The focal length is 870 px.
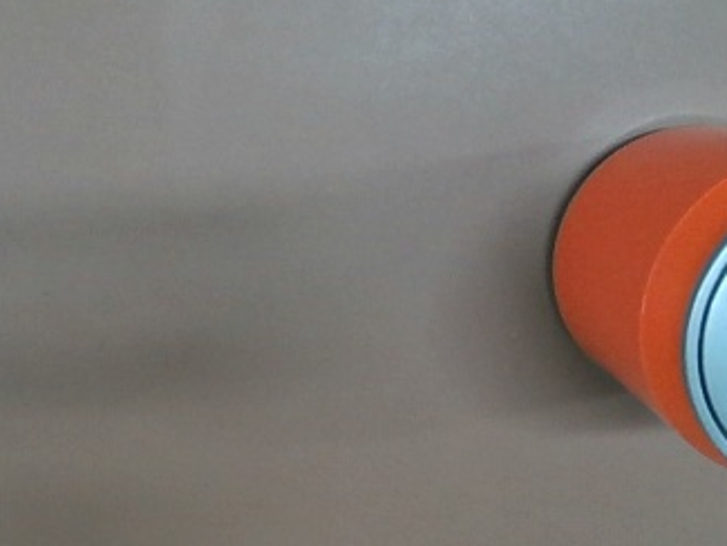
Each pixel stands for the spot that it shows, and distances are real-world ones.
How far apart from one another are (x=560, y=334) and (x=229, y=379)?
0.784 ft

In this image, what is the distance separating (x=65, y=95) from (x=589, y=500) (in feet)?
1.564

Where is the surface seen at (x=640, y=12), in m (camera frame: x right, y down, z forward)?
(0.181, -0.171, 0.586)

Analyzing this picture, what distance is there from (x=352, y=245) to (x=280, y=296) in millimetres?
62

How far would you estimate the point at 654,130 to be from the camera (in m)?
0.603

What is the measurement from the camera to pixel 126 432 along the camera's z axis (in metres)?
0.627

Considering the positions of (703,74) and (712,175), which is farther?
(703,74)

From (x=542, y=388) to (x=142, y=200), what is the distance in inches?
12.42

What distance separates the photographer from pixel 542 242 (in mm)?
615

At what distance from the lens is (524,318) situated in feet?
2.053

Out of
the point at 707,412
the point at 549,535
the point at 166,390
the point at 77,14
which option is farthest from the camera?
the point at 549,535

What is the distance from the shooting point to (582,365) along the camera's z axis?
0.636m

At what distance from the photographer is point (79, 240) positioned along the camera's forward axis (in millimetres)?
595

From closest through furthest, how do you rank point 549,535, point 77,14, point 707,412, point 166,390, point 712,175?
point 707,412, point 712,175, point 77,14, point 166,390, point 549,535

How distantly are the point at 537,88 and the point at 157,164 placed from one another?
0.262 m

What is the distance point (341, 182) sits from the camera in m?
0.598

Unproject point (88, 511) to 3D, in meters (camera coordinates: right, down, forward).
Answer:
(-0.209, 0.181, 0.638)

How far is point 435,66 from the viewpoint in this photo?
0.585 metres

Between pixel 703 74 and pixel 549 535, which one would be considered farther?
pixel 549 535

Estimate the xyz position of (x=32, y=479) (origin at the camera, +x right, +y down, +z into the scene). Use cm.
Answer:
(-24.9, 15.6, 63.0)

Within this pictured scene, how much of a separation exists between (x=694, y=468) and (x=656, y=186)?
0.261 meters

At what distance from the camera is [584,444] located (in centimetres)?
64.8

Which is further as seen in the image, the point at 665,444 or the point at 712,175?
the point at 665,444
